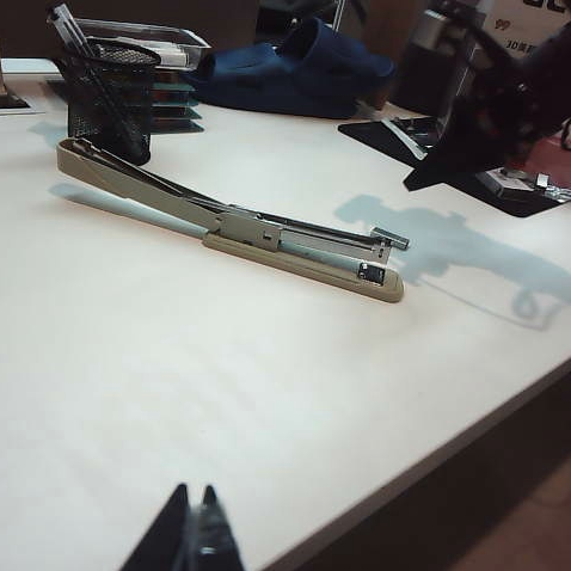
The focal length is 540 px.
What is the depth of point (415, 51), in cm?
87.6
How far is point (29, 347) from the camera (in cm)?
30.9
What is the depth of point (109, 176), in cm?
43.8
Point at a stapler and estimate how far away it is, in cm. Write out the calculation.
Position in the image: (336, 257)
Endpoints: (59, 167), (386, 266)
Size in the image = sqrt((386 - 59)^2 + (266 - 167)^2) = 342 px
Real size ≈ 28.2 cm
Depth = focal length * real size / size in the image = 540 * 28.2 / 342 = 44.5 cm
